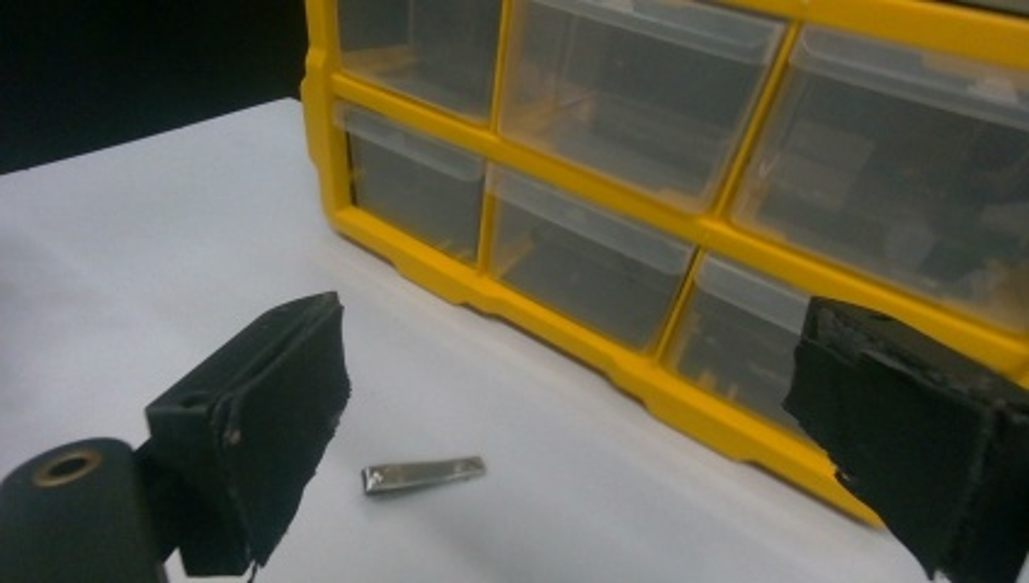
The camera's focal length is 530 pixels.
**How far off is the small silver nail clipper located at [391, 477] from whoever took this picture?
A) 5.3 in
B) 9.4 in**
B) 9.4 in

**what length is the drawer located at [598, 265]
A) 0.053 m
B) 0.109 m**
B) 0.109 m

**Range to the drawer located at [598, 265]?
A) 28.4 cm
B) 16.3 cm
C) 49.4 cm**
A) 28.4 cm

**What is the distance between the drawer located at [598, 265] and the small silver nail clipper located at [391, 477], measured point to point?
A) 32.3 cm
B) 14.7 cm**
B) 14.7 cm

